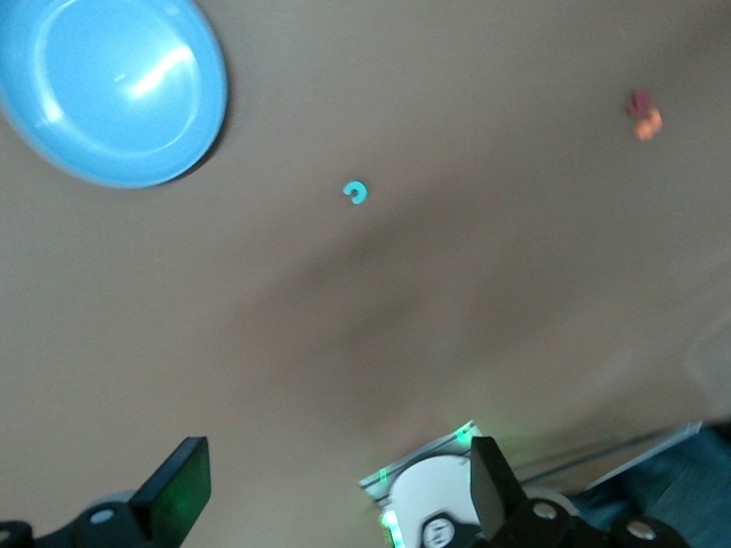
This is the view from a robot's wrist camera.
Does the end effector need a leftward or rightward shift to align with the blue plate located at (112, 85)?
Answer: Left
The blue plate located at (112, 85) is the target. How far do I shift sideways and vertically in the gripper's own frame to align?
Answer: Left by 9.2 inches, then up by 8.8 inches
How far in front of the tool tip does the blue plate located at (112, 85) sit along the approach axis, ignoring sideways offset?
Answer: ~10.7 inches
